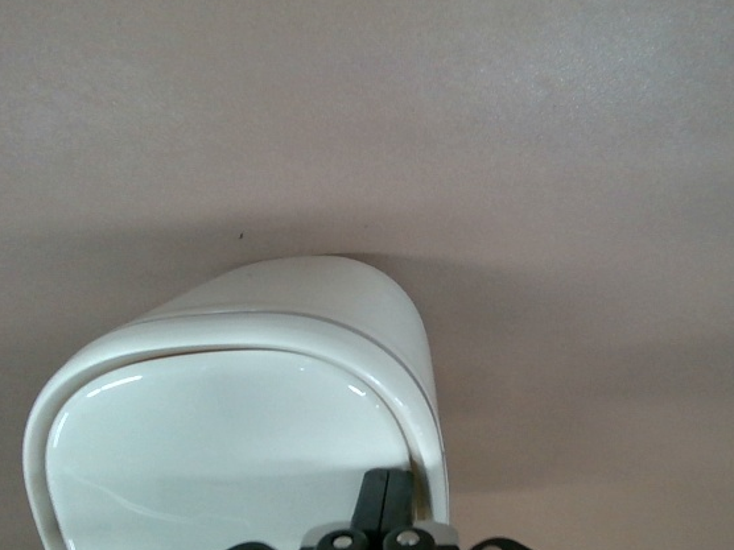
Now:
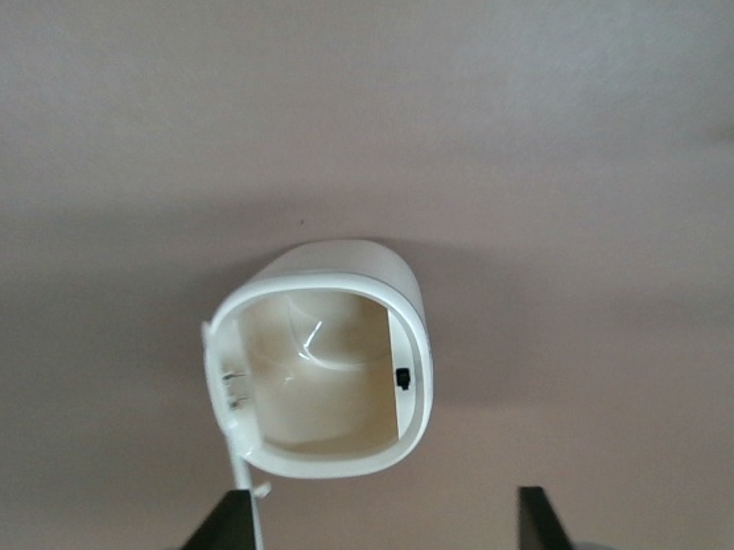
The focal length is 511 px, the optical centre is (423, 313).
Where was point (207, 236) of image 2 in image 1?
[106, 257]
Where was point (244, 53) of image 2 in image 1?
out of view
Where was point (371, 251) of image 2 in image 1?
[342, 275]
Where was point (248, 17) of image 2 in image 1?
out of view
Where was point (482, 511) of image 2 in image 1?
out of view
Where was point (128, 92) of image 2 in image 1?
out of view
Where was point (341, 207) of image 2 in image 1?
[302, 209]
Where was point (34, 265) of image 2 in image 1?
out of view
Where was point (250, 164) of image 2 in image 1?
[162, 146]
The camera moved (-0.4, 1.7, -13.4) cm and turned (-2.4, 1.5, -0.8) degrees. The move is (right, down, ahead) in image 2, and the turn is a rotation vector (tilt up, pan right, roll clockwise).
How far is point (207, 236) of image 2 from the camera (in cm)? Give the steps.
Same point in image 1: (106, 257)
Lens distortion: small
Without the rotation = (106, 257) rotated by (2.4, -1.5, 0.8) degrees = (86, 229)
Parallax in x = 86 - 207 = -121 px
Pixels from centre = 86 - 423 = -337 px
Depth = (focal length × move right - pixels from centre × move ahead) / parallax = (511 × (-0.4) - (-337) × (-13.4)) / (-121) = (-204.4 - 4515.8) / (-121) = -4720.2 / (-121) = 39.0 cm
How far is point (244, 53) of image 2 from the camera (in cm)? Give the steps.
Same point in image 1: out of view, so can't triangulate
Depth by eye ≈ 34.4 cm
